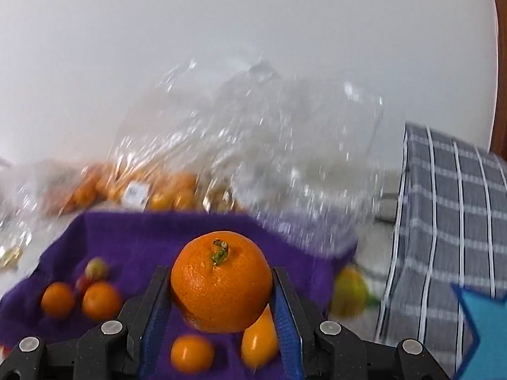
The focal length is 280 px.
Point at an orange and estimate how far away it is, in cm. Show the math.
Location: (221, 273)
Opposite edges: (170, 281), (272, 281)
Size in the image = 272 - 170 = 102 px
Physical size ≈ 4.0 cm
Depth = focal length * physical size / size in the image = 280 * 4.0 / 102 = 11.0 cm
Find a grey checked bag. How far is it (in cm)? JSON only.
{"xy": [461, 242], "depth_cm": 21.1}
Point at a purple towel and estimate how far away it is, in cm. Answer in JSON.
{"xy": [135, 242], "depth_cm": 35.9}
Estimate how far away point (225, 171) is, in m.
0.38
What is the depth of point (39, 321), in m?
0.26
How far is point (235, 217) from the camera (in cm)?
32.0
